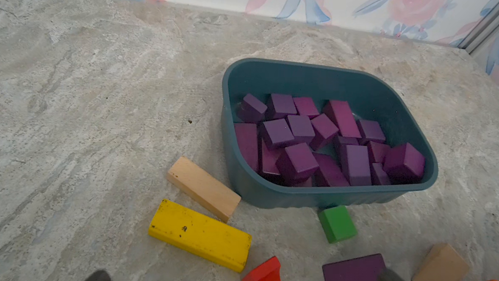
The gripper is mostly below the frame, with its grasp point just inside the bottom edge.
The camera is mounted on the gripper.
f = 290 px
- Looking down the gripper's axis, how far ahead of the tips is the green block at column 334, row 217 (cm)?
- 16.2 cm
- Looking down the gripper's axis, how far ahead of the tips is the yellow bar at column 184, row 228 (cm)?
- 12.2 cm
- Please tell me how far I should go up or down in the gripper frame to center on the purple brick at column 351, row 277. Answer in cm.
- down 15.1 cm
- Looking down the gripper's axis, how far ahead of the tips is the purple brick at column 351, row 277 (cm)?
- 10.8 cm
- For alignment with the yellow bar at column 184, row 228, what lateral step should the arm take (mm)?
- left 54 mm
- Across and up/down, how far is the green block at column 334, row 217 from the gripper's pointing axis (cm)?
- right 9.4 cm / down 13.6 cm
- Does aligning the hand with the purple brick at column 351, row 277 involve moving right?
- yes
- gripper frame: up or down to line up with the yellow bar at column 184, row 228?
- down
